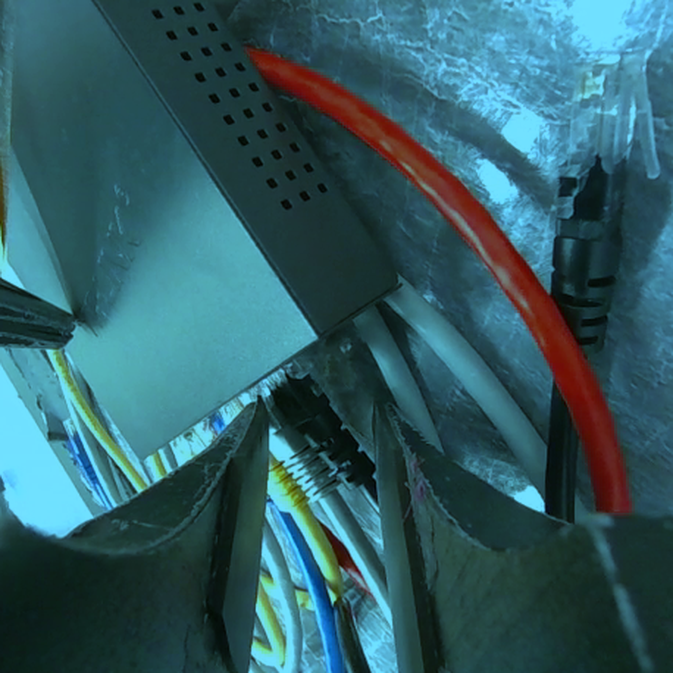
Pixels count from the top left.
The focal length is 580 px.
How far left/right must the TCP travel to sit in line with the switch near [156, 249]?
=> left: 3.8 centimetres
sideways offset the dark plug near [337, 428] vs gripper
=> right: 0.4 centimetres
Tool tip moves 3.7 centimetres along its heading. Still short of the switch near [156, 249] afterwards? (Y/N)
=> N
